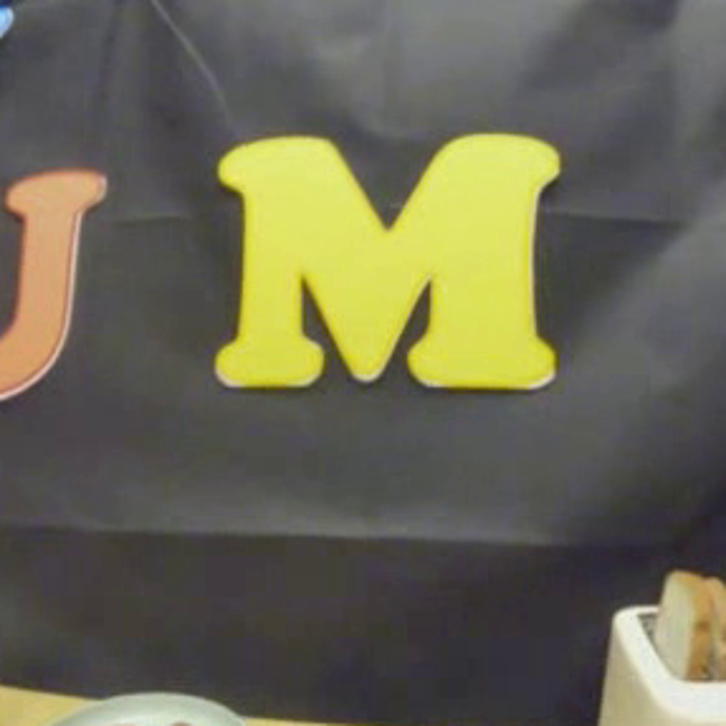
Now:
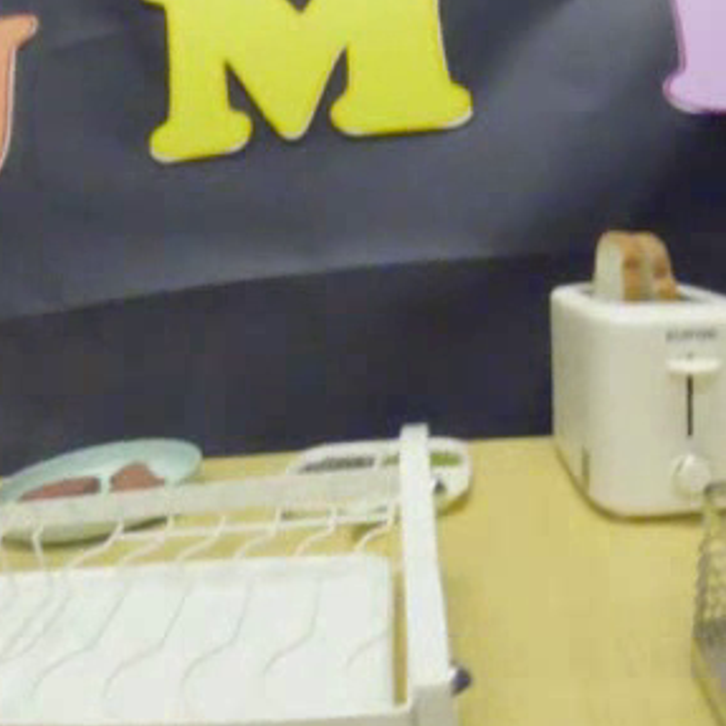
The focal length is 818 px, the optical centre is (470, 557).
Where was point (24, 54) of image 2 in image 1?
[90, 221]
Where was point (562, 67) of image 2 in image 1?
[653, 325]
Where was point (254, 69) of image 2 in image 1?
[332, 291]
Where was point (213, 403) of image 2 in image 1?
[259, 657]
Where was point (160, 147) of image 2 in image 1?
[226, 369]
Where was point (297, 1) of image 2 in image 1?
[384, 213]
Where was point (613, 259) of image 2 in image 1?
[681, 609]
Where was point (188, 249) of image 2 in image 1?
[246, 488]
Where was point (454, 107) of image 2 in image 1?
[535, 366]
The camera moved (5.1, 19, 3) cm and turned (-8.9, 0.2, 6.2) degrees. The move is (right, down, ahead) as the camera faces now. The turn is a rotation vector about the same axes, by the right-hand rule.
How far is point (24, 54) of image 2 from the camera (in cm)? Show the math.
Match in image 1: (90, 221)
Lens distortion: too large to triangulate
Depth by eye ≈ 63.9 cm
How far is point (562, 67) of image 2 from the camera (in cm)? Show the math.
Match in image 1: (653, 325)
Lens distortion: too large to triangulate
Depth by eye ≈ 69.6 cm
